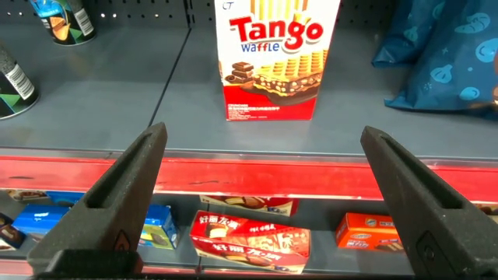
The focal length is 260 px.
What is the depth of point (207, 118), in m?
0.290
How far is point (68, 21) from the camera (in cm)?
38.2
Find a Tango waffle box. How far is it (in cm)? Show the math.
Position in the image: (275, 58)
Endpoints: (219, 60), (325, 60)
Size in pixels = 325 - 219 = 106 px
Actual size ≈ 9.8 cm
Distance from the camera = focal length * actual size / size in pixels = 260 * 9.8 / 106 = 24.0 cm
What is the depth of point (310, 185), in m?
0.253
